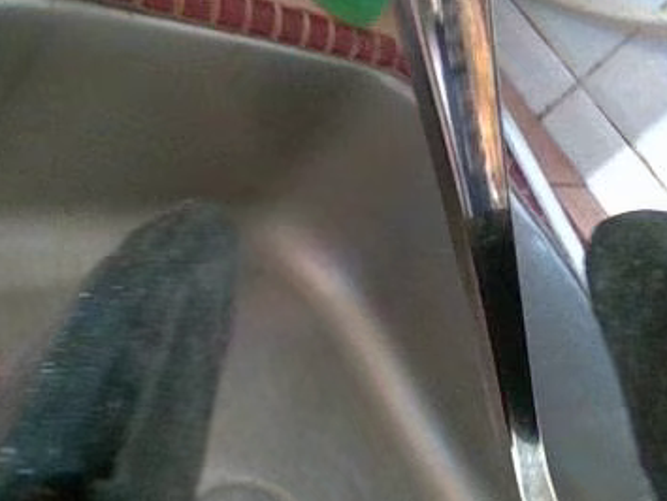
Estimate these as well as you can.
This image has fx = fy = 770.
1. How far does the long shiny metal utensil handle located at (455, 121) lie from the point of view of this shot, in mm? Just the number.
74
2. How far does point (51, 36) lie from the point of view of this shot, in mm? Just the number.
269
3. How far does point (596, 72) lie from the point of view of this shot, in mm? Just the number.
465
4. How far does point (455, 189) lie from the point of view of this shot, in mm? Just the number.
79
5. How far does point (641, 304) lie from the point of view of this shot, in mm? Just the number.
87
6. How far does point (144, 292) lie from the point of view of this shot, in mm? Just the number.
75
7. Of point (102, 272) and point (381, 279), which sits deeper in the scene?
point (381, 279)
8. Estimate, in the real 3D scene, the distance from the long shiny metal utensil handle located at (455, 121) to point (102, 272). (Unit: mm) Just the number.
38
